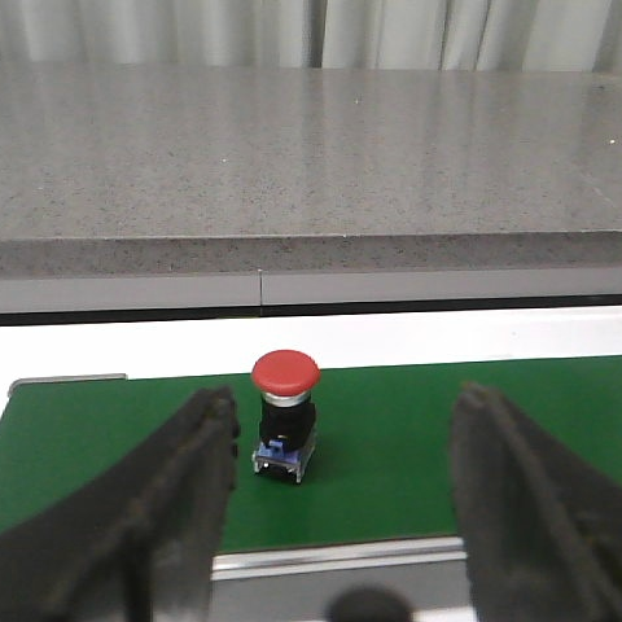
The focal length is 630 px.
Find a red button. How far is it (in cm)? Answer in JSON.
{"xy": [284, 372], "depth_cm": 36.4}
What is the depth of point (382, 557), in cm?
35.8
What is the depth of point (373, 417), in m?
0.435
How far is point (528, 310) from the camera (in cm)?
67.7
